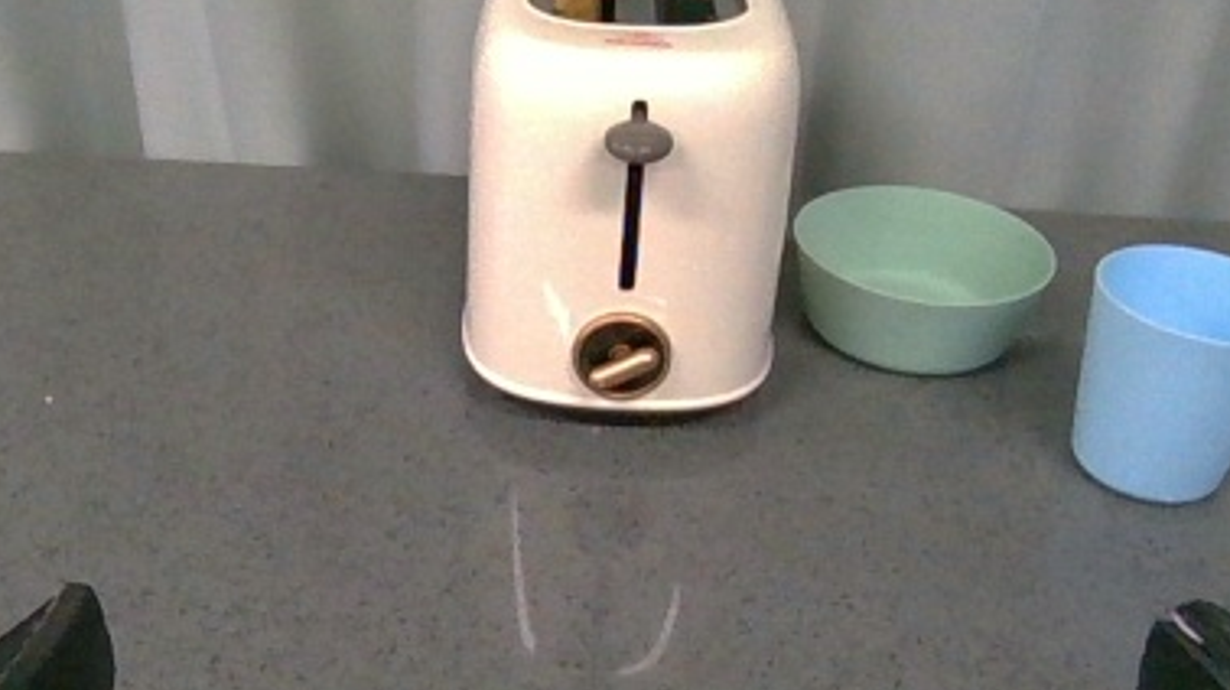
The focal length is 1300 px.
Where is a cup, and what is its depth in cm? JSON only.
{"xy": [1176, 414], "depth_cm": 49.1}
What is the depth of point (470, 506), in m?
0.51
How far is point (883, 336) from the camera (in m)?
0.58
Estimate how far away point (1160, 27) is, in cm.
70.3
